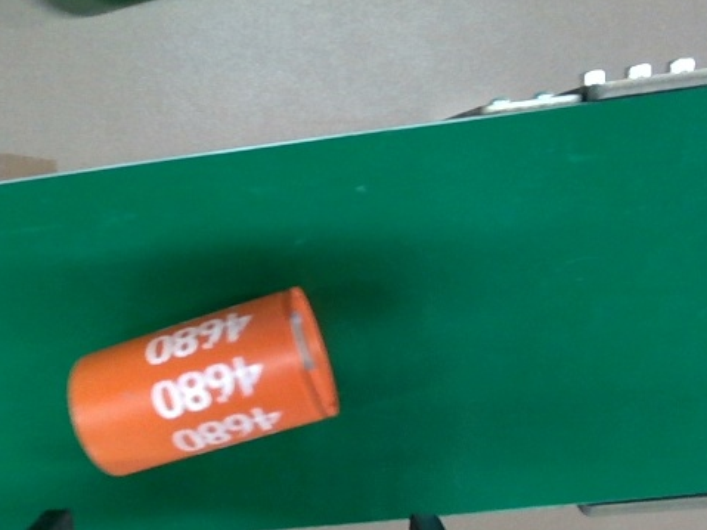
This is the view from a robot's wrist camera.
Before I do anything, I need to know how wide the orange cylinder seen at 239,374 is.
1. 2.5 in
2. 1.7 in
2

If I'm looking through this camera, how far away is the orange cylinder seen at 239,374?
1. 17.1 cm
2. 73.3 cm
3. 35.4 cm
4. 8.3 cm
1

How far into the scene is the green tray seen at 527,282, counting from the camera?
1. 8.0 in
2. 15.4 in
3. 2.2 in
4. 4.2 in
1

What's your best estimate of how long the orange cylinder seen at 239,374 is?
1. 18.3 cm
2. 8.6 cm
2

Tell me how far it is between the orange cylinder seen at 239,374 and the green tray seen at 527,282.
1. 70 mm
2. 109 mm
2

